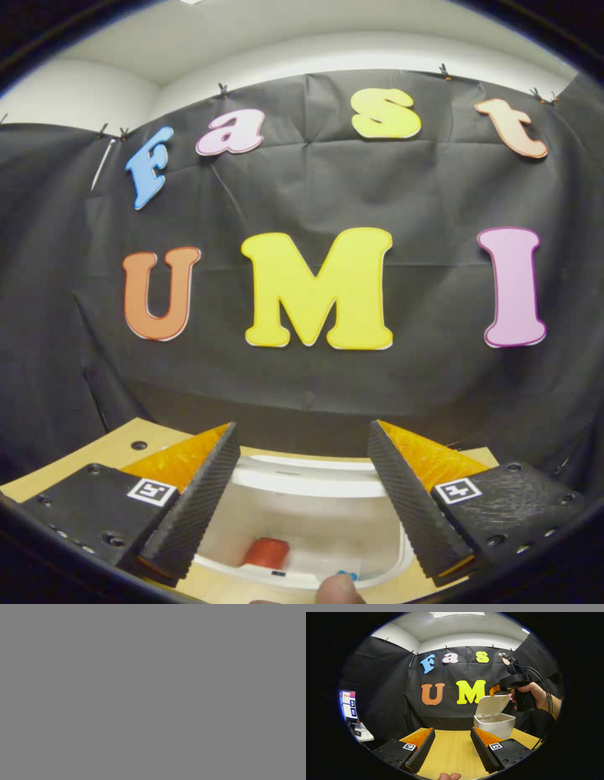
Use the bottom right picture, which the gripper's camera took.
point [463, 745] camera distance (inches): 18
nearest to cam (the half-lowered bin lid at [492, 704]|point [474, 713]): half-lowered bin lid at [492, 704]
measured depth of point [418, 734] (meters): 0.11
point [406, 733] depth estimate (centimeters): 77
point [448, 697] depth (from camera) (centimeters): 88
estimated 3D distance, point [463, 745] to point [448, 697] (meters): 0.61
